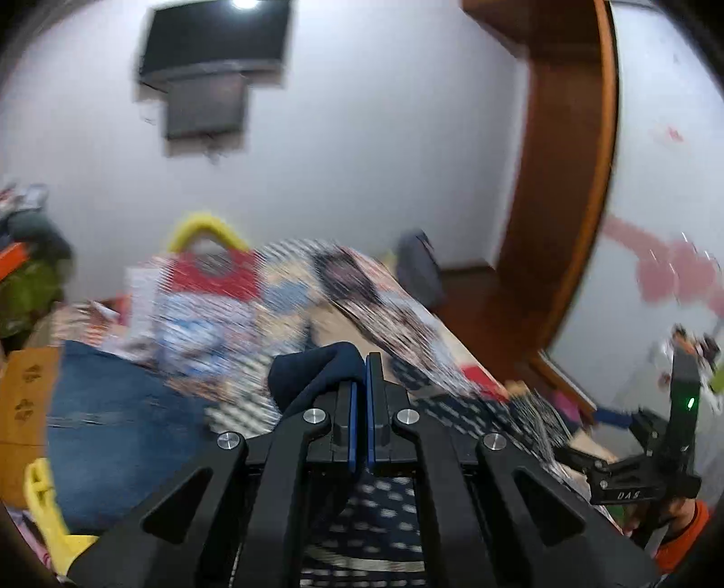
How far is the surface at [495, 201] located from the surface at [559, 306]? Answer in m. Roughly is fine. Digits only. 1.2
The surface at [535, 133] nearer to the lens than the surface at [495, 201]? Reply YES or NO. YES.
What's the distance from my viewpoint to the surface at [559, 306]? Answer in m. Roughly is fine. Digits only. 1.0
From where this photo was taken, how far away is the surface at [353, 315]? Answer in m. Roughly is fine. Digits only. 0.6
For this image, determine the depth of the surface at [385, 103]. Answer in m. Roughly is fine. Digits only. 1.2
Depth to the surface at [421, 271], please. Answer in m. Roughly is fine. Digits only. 1.6
